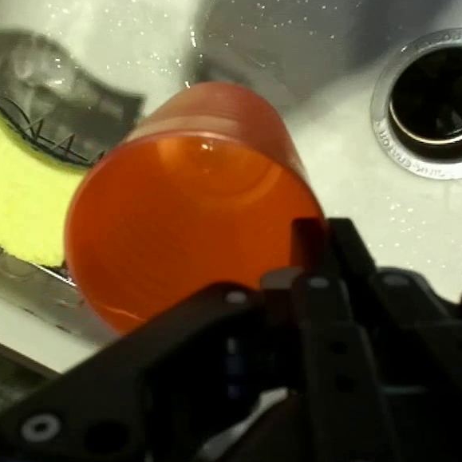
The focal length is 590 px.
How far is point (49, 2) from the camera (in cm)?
44.0
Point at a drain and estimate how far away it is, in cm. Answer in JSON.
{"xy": [455, 89], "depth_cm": 43.8}
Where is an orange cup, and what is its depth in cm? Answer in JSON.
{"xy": [140, 225], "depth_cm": 20.6}
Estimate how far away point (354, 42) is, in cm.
42.7
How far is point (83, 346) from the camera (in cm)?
34.4
